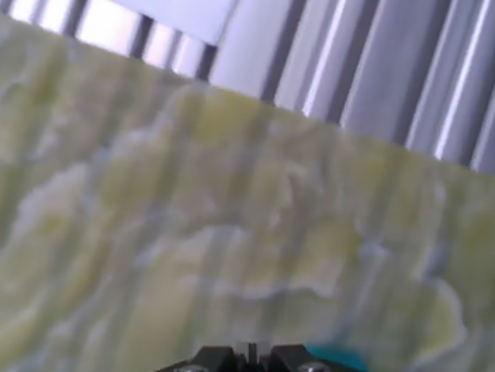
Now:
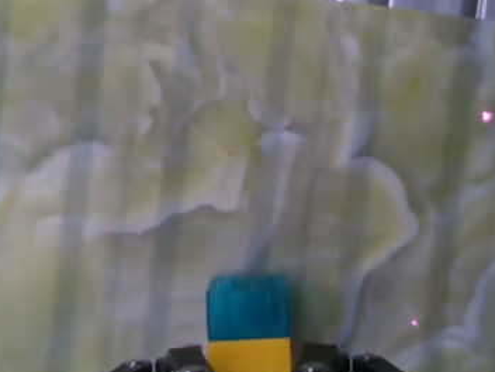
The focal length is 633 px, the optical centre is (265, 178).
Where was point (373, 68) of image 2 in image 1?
[452, 211]
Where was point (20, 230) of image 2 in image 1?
[168, 280]
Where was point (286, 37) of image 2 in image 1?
[392, 176]
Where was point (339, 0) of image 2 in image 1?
[438, 158]
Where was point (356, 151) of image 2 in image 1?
[429, 271]
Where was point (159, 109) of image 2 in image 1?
[288, 210]
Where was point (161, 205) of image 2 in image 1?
[274, 281]
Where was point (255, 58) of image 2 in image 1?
[366, 187]
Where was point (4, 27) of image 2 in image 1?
[188, 130]
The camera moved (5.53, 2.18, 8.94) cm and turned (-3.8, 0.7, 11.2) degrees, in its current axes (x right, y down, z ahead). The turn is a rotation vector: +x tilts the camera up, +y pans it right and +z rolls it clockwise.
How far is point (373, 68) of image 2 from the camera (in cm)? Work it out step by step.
In image 1: (452, 211)
Lens distortion: small
Corrected for the turn = (452, 211) rotated by (3.8, -0.7, -11.2) degrees = (443, 133)
Shift in x = 443 - 373 = 70 px
Pixels from centre = 443 - 265 = 178 px
Depth = (focal length · move right - pixels from centre · move ahead) / shift = (633 · 5.53 - 178 · 8.94) / 70 = (3500.49 - 1591.32) / 70 = 1909.17 / 70 = 27.3 cm
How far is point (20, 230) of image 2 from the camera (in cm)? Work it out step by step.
In image 1: (168, 280)
Lens distortion: small
Corrected for the turn = (168, 280) rotated by (3.8, -0.7, -11.2) degrees = (179, 255)
Shift in x = 179 - 20 = 159 px
Pixels from centre = 179 - 265 = -86 px
Depth = (focal length · move right - pixels from centre · move ahead) / shift = (633 · 5.53 - (-86) · 8.94) / 159 = (3500.49 - (-768.84)) / 159 = 4269.33 / 159 = 26.9 cm
